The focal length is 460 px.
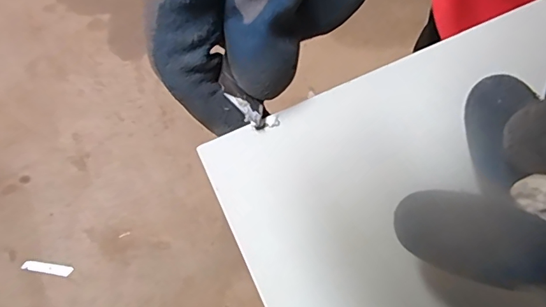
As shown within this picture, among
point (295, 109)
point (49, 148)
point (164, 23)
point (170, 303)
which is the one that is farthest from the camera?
point (49, 148)

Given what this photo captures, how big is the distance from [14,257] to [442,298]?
974 millimetres

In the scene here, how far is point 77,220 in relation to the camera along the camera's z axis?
94.3cm

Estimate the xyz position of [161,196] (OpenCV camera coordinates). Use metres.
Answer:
(-0.233, 0.089, 0.946)

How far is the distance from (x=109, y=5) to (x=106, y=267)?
620 mm

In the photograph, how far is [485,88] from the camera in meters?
0.151

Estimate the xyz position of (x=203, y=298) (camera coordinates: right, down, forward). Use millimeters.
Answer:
(-136, 281, 893)

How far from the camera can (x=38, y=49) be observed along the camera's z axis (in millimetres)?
1061

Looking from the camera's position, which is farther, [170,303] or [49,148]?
[49,148]

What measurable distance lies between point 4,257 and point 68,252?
130mm

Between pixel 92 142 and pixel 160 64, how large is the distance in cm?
92.0

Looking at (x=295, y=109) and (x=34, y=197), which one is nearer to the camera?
(x=295, y=109)

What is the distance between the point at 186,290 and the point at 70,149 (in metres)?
0.404

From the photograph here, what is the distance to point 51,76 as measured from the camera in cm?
103.6

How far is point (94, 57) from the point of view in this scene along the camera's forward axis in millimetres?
1048

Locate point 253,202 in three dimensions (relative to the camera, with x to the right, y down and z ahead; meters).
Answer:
(-0.007, 0.017, 0.161)

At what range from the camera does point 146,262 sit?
3.011ft

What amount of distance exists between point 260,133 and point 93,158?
90.8cm

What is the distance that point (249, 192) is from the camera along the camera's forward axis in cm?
16.2

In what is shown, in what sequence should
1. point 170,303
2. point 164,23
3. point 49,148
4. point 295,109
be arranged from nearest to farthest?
point 164,23 < point 295,109 < point 170,303 < point 49,148

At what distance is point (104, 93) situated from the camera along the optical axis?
1.023 m

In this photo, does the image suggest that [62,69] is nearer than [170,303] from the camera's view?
No

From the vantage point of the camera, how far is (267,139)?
167mm
